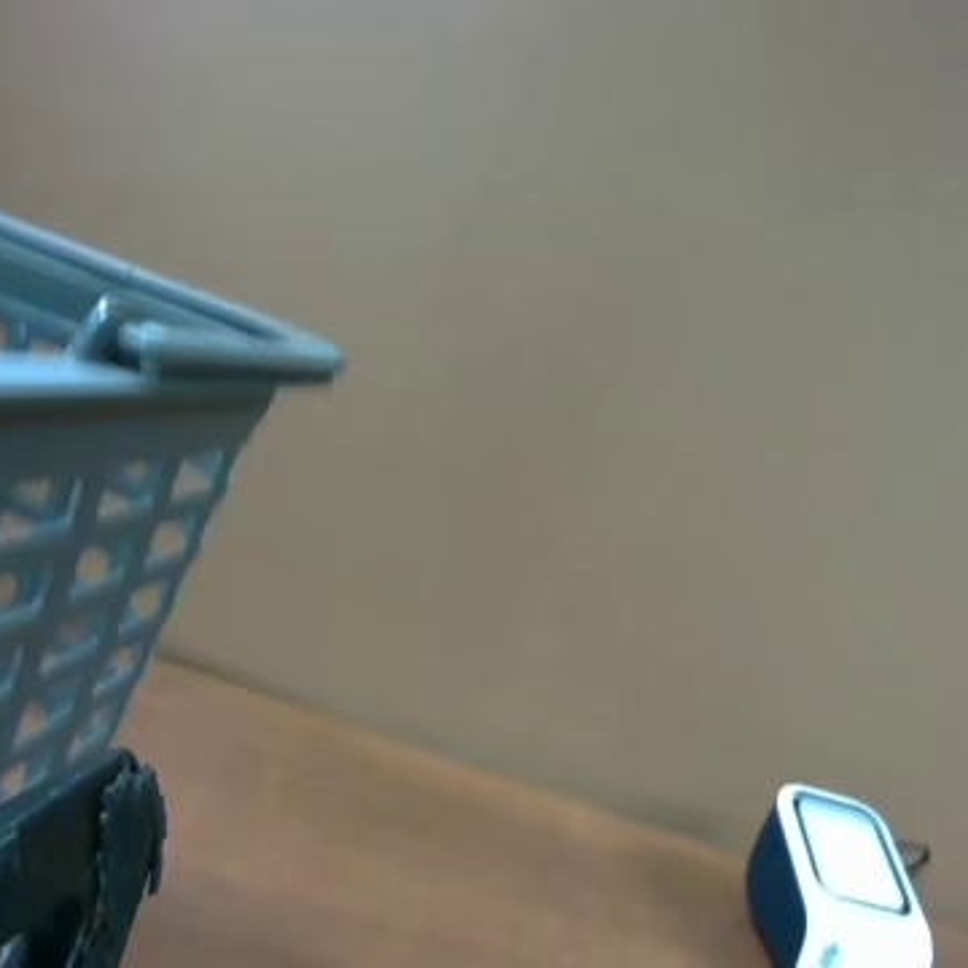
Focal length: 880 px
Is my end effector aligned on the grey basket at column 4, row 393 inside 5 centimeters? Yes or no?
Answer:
no
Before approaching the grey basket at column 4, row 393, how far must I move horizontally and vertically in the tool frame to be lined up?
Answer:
Move the gripper 9.2 centimeters left and 2.5 centimeters up.
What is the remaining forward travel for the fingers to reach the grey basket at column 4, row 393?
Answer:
5.8 centimeters along the approach axis.
